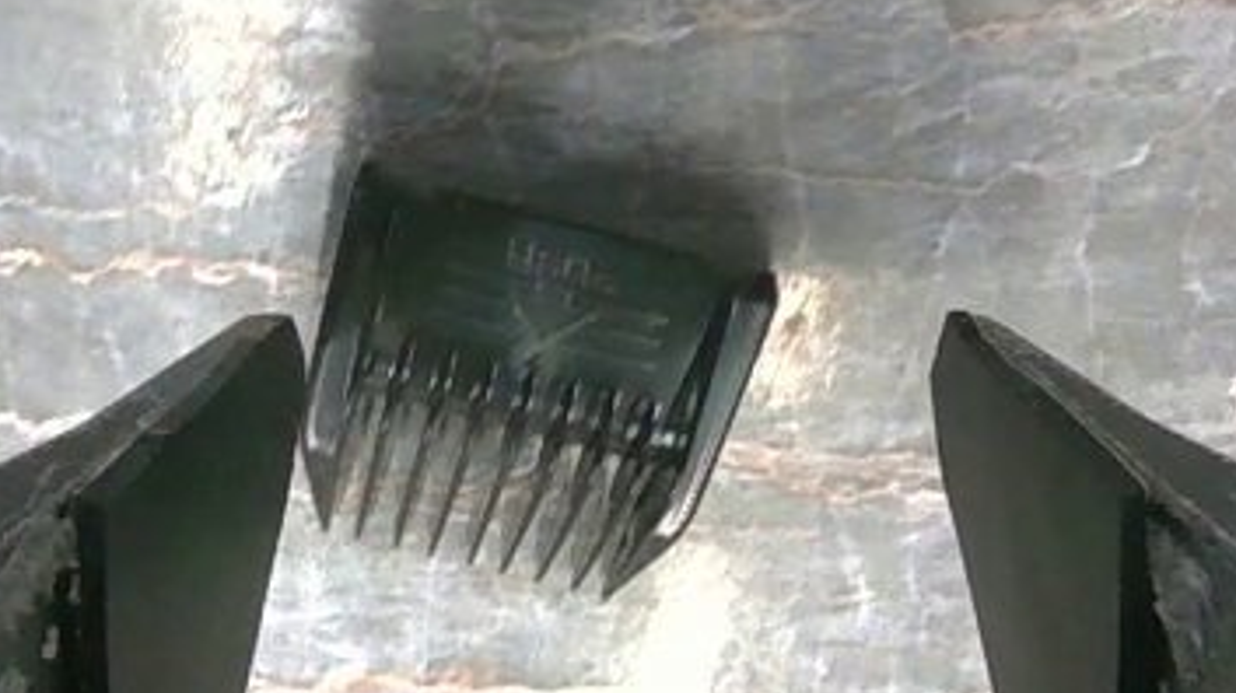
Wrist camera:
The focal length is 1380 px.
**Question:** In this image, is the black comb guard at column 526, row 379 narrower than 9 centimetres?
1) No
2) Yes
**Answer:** 2)

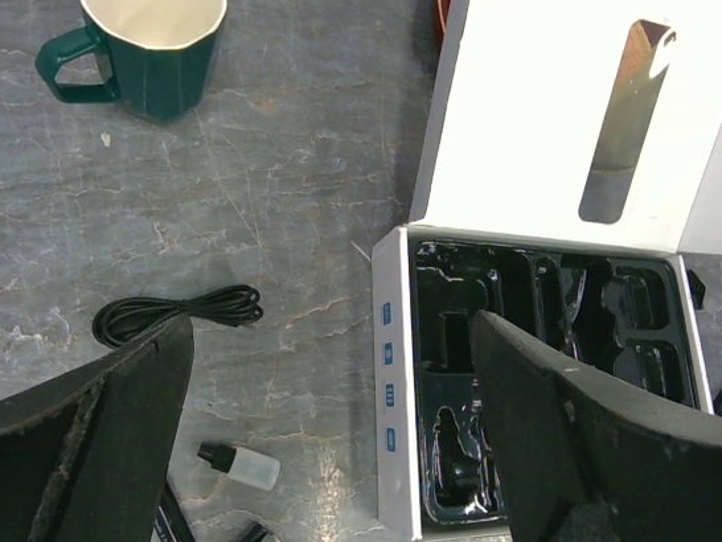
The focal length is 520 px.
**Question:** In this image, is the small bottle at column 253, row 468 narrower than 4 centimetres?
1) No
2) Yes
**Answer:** 2)

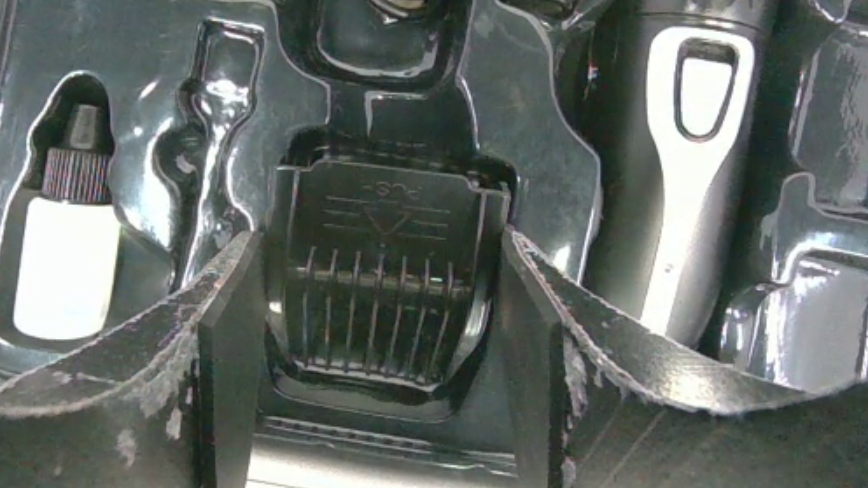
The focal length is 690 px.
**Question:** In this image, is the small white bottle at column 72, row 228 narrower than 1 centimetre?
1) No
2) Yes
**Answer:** 1)

